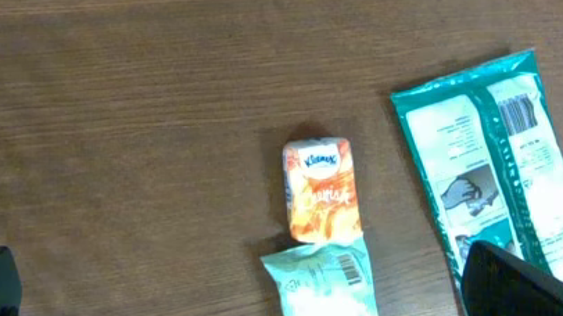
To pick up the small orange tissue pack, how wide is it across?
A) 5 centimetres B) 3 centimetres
A) 5 centimetres
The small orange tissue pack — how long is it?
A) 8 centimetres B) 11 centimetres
A) 8 centimetres
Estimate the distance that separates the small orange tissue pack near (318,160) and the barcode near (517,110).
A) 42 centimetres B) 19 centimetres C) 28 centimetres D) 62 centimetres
B) 19 centimetres
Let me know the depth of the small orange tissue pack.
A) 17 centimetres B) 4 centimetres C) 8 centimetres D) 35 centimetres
D) 35 centimetres
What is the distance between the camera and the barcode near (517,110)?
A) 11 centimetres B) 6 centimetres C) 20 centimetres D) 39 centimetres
D) 39 centimetres
